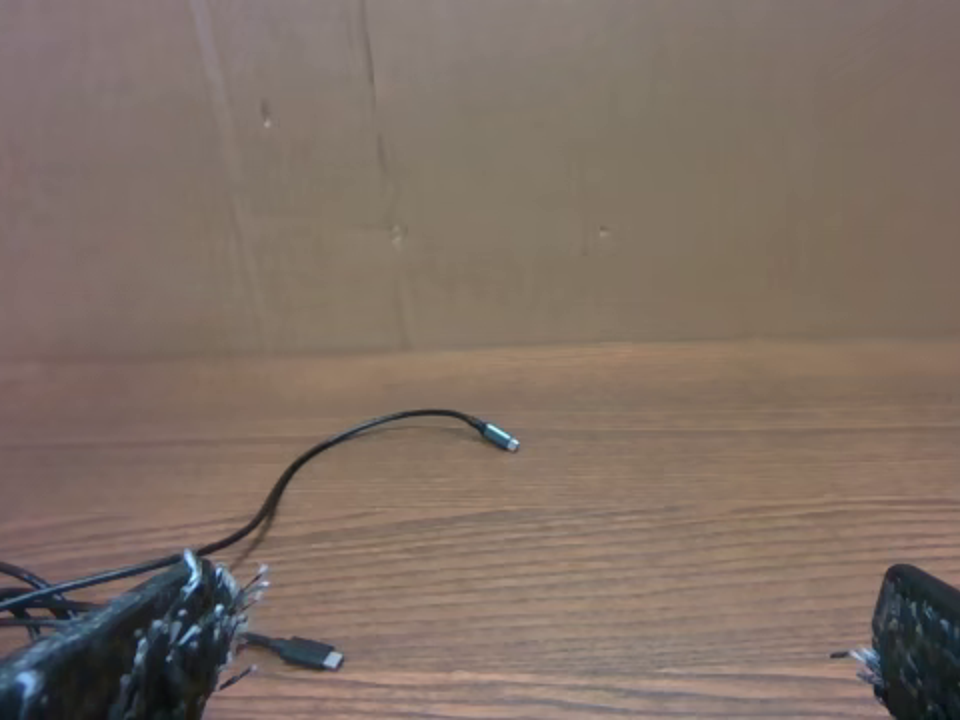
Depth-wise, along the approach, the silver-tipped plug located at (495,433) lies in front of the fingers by 338 mm.
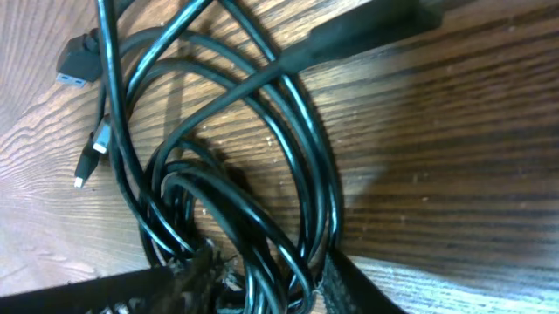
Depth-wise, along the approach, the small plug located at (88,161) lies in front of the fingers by 80 mm.
